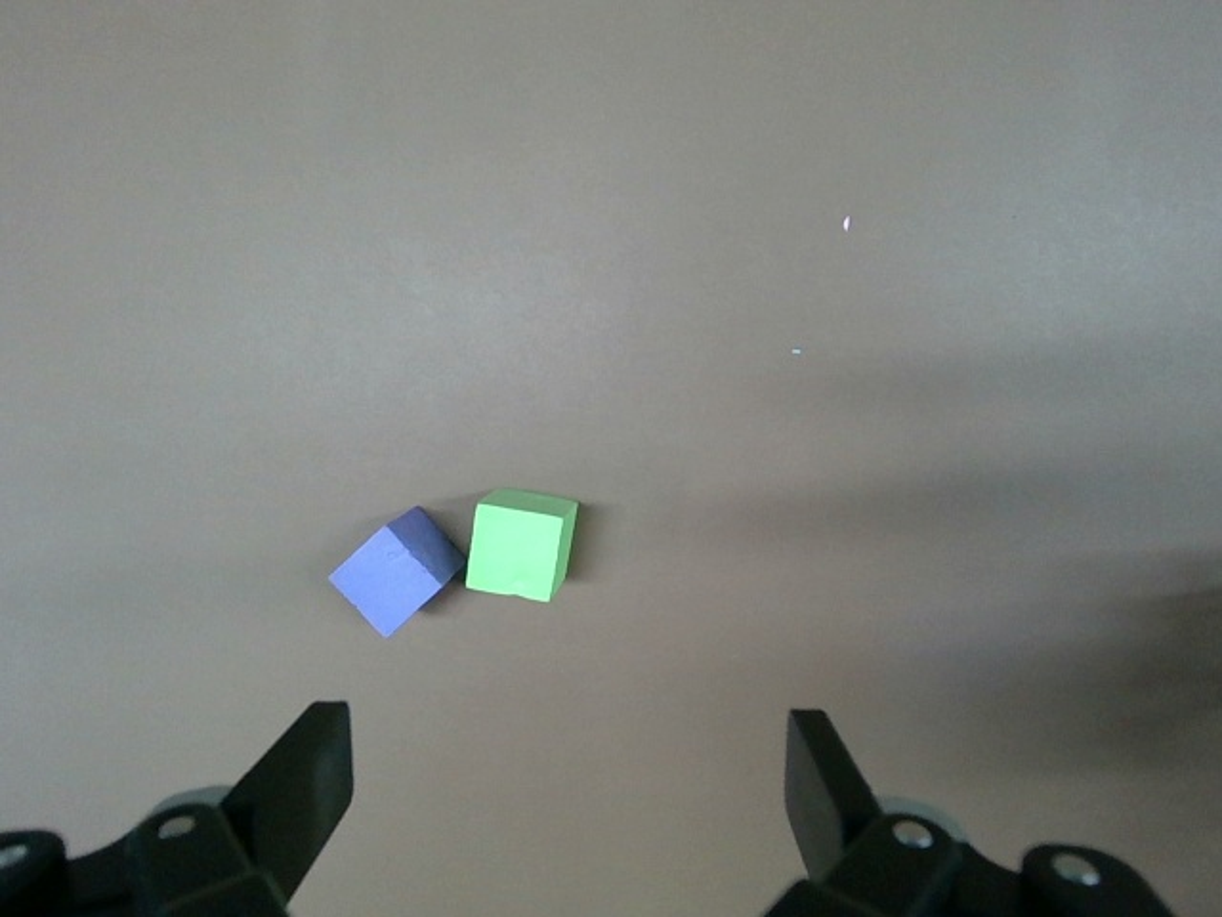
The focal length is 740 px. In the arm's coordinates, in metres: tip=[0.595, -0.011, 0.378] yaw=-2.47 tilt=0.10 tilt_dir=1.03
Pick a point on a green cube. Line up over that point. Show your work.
Green cube: at (524, 530)
Going straight down, the gripper lands at: (654, 485)
Error right in the picture ≈ -0.085 m
Error up in the picture ≈ -0.020 m
Picture right, in the arm's axes = (cos(yaw), sin(yaw)) = (cos(-2.47), sin(-2.47)) = (-0.783, -0.622)
Picture up, in the arm's axes = (-sin(yaw), cos(yaw)) = (0.622, -0.783)
Move = error right × picture right + error up × picture up = -0.085 × (-0.783, -0.622) + (-0.020) × (0.622, -0.783) = (0.054, 0.069) m
Goal = tip + move = (0.595, -0.011) + (0.054, 0.069) = (0.649, 0.058) m
Length of the move = √(0.054² + 0.069²) = 0.088 m
Lined up already (within 0.02 m)? 0.088 ≥ 0.02, so no
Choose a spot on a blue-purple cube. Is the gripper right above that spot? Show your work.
Blue-purple cube: at (401, 568)
Going straight down, the gripper lands at: (654, 485)
Error right in the picture ≈ -0.172 m
Error up in the picture ≈ -0.047 m
Picture right, in the arm's axes = (cos(yaw), sin(yaw)) = (cos(-2.47), sin(-2.47)) = (-0.783, -0.622)
Picture up, in the arm's axes = (-sin(yaw), cos(yaw)) = (0.622, -0.783)
Move = error right × picture right + error up × picture up = -0.172 × (-0.783, -0.622) + (-0.047) × (0.622, -0.783) = (0.105, 0.144) m
Goal = tip + move = (0.595, -0.011) + (0.105, 0.144) = (0.700, 0.133) m
Length of the move = √(0.105² + 0.144²) = 0.178 m
Lined up (within 0.02 m)? 0.178 ≥ 0.02, so no
